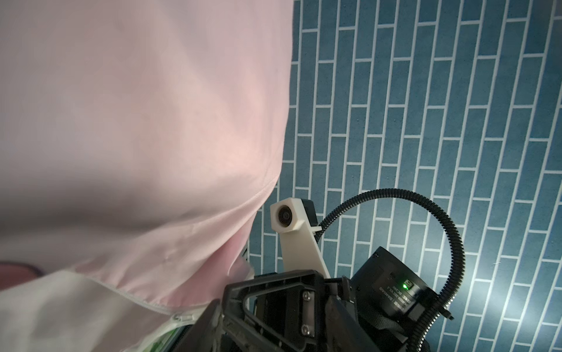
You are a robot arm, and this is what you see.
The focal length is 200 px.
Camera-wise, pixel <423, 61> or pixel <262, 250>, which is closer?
Pixel <423, 61>

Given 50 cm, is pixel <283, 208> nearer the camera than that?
Yes

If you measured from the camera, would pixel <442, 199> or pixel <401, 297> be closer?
Pixel <401, 297>

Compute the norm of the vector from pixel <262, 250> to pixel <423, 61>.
57.7 cm

